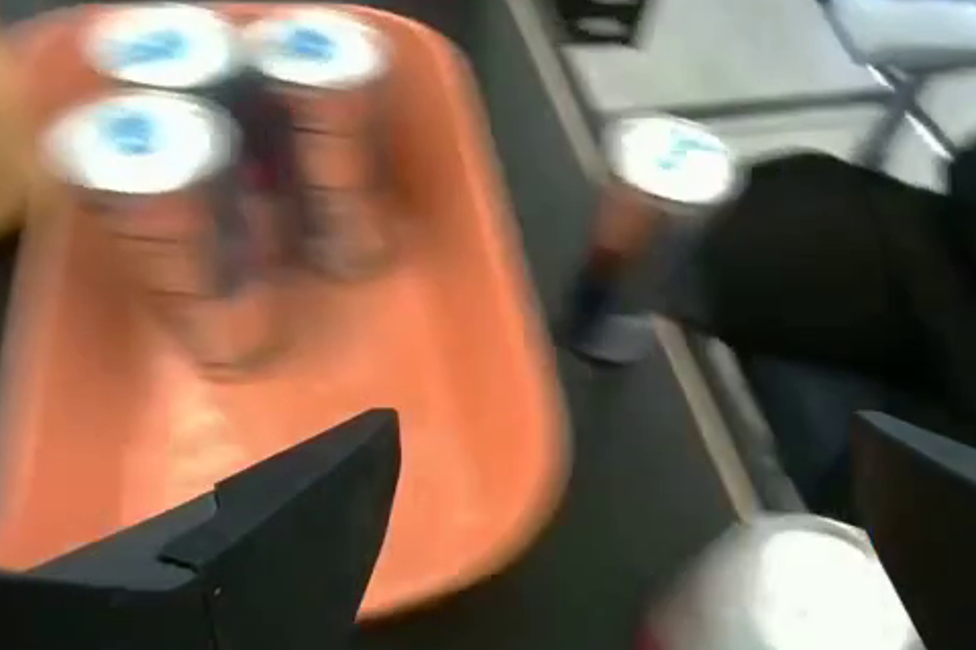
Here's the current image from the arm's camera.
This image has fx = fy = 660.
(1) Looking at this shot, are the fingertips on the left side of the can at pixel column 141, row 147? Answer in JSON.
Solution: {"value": false}
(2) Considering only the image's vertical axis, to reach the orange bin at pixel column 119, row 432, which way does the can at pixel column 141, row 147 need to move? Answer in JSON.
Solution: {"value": "down"}
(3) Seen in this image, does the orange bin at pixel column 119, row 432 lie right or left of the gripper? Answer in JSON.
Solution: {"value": "left"}
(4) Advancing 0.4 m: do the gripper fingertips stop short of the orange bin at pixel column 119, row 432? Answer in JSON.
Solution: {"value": false}
